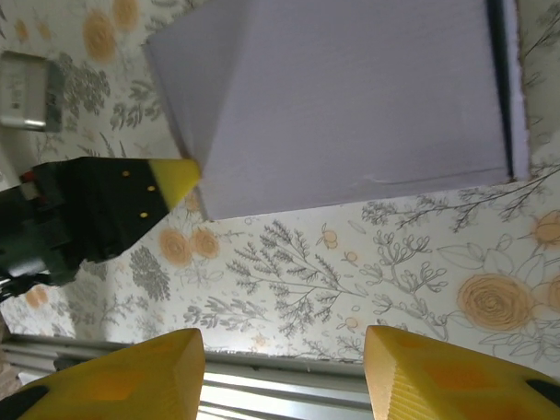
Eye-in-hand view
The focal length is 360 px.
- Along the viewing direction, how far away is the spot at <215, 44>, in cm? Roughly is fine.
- Estimated at 22 centimetres.
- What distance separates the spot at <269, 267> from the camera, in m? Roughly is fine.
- I'd estimate 0.29 metres.
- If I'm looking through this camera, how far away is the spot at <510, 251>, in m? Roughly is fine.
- Somewhere near 0.20 metres.
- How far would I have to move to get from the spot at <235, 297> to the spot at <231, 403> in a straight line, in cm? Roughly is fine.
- About 14 centimetres.
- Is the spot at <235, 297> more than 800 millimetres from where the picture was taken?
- No.
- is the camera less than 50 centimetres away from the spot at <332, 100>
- Yes.
